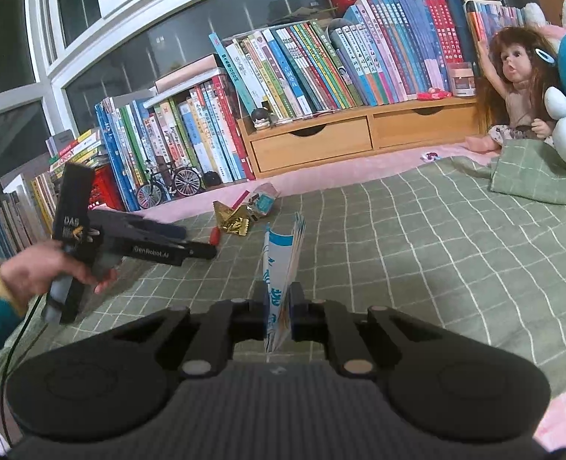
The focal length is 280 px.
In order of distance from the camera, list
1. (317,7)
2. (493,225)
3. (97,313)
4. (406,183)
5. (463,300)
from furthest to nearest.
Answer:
(317,7) → (406,183) → (97,313) → (493,225) → (463,300)

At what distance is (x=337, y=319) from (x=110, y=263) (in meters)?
0.259

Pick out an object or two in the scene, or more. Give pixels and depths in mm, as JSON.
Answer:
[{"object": "gold wrapper", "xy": [233, 220], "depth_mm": 354}, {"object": "green checked blanket", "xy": [449, 251], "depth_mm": 209}, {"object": "blue-and-white packet", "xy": [282, 259], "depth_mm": 130}]

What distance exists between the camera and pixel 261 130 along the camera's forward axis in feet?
1.728

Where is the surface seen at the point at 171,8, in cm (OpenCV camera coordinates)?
(-31.1, -61.7, 54.0)

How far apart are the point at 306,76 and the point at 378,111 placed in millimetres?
171

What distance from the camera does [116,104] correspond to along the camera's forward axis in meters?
0.520

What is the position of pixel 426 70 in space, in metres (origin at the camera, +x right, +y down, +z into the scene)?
(0.292, -0.319, 0.436)

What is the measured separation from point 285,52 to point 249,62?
8.0cm

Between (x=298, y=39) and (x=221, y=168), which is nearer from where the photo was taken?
(x=298, y=39)

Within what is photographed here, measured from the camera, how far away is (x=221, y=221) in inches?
14.42

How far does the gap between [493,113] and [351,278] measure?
0.457 m

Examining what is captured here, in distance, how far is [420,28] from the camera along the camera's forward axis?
1.283 ft

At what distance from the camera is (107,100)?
0.502 meters

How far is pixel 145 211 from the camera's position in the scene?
0.595 meters

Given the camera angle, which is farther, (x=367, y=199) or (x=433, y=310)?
(x=367, y=199)

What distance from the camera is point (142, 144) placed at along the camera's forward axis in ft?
1.893

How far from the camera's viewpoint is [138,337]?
0.069 m
